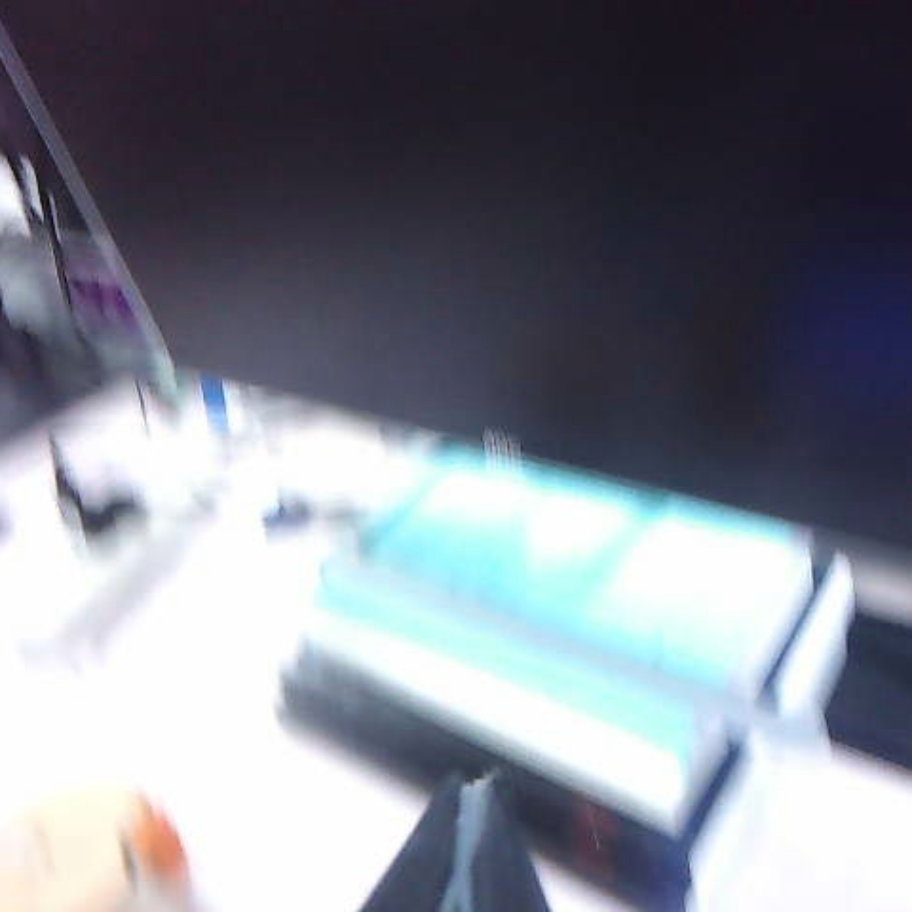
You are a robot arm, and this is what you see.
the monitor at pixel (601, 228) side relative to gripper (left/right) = right
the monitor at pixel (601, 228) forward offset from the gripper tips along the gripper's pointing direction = 251 mm
